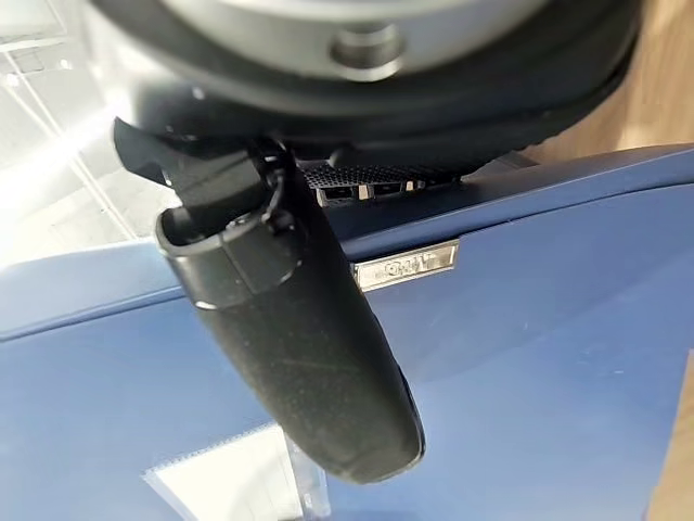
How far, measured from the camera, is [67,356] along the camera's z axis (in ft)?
0.33

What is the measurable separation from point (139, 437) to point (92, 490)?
3.8 cm

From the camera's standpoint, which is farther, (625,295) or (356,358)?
(625,295)

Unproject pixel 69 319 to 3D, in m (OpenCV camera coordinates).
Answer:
(-0.082, 0.014, 0.098)

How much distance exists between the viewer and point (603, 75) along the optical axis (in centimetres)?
5.4

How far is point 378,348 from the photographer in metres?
0.08

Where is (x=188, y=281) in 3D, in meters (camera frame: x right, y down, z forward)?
(-0.030, 0.002, 0.061)

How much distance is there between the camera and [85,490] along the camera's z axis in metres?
0.13

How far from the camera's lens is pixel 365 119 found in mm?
51

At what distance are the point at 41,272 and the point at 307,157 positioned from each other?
111 mm

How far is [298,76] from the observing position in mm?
46

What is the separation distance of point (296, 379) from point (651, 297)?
162mm

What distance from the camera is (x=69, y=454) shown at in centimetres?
12.0

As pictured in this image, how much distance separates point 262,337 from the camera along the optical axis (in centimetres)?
6.7

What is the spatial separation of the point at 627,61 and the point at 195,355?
129mm

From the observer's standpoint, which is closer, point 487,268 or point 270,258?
point 270,258

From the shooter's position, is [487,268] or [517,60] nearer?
[517,60]

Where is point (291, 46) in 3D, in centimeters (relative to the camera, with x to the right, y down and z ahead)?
(-0.7, -2.9, 4.3)

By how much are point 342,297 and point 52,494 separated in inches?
5.97

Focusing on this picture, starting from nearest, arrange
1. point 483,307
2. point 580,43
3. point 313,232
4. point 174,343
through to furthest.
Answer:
point 580,43
point 313,232
point 174,343
point 483,307

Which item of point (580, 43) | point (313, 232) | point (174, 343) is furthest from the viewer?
point (174, 343)

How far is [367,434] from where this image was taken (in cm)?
8.4

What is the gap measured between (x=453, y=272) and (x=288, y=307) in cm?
7.2
